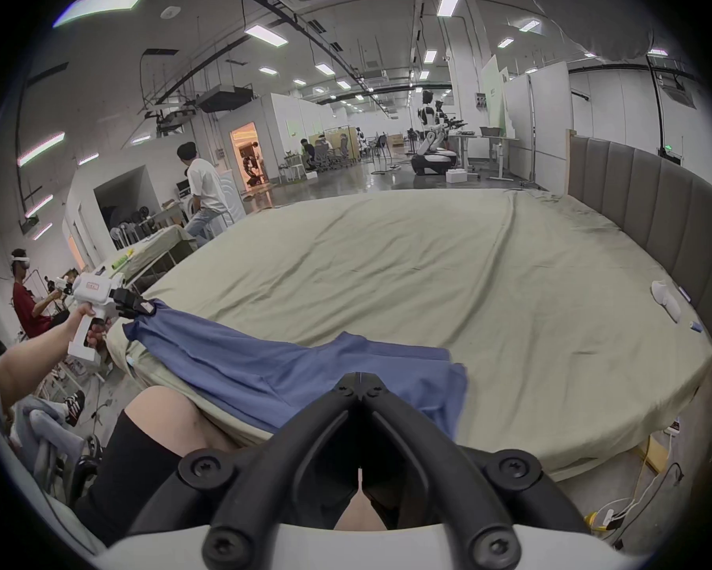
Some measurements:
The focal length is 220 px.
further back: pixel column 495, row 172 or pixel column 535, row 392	pixel column 495, row 172
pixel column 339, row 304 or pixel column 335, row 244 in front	pixel column 339, row 304
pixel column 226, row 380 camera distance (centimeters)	29
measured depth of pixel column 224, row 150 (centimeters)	619
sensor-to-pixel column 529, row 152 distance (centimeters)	235
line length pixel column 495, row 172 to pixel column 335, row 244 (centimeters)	437
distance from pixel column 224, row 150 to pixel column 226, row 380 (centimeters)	893
